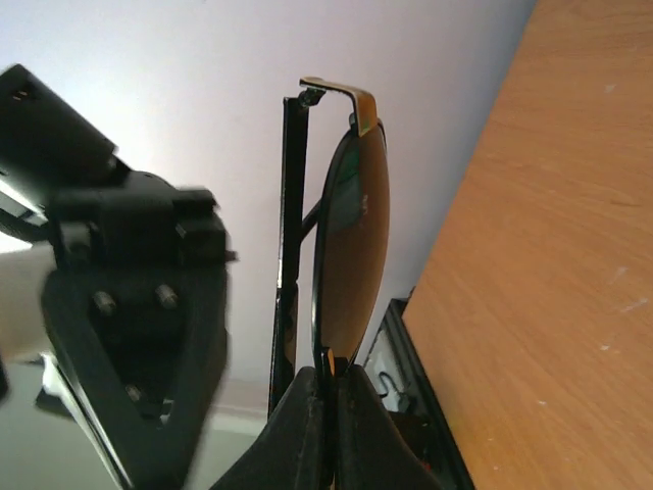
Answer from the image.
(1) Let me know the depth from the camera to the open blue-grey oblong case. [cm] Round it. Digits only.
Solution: Not in view
